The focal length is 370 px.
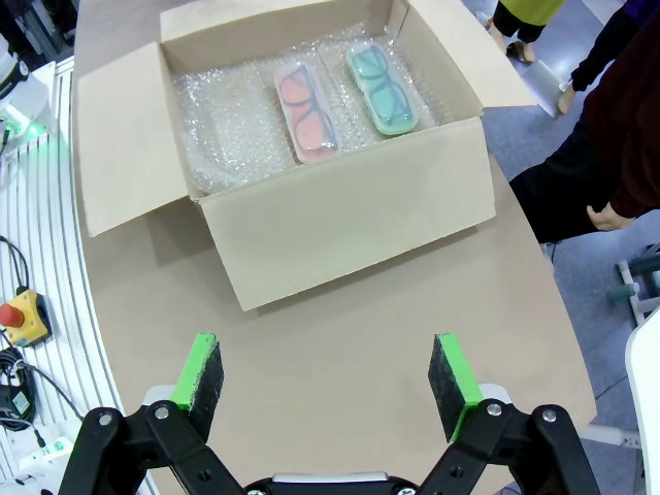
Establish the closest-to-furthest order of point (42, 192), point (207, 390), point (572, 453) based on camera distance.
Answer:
point (572, 453) < point (207, 390) < point (42, 192)

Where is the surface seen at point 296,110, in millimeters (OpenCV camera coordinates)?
(-48, -201, 494)

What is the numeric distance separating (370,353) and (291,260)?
145 millimetres

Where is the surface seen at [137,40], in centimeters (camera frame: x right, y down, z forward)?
(-34.7, -38.4, 52.8)

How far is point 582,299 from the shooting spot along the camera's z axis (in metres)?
1.345

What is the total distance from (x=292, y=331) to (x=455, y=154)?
284 millimetres

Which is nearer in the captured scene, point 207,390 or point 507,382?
point 207,390

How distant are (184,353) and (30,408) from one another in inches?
15.72

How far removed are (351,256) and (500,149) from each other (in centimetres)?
143.7

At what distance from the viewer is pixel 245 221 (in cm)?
37.0

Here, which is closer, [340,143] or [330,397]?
[330,397]

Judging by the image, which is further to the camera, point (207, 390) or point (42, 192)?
point (42, 192)

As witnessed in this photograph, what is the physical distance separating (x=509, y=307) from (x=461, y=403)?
408 millimetres

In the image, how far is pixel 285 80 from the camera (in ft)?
1.665

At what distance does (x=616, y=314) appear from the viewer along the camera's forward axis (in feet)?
4.394

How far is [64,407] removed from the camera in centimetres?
49.5

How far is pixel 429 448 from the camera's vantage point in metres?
0.401

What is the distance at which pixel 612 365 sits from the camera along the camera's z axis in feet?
4.173

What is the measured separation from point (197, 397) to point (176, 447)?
26mm

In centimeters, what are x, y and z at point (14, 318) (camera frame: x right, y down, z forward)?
(-51.9, 10.5, 44.6)

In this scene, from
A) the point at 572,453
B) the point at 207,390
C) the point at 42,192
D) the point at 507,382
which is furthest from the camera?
the point at 42,192

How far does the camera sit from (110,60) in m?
0.513

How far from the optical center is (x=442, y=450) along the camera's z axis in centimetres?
40.1
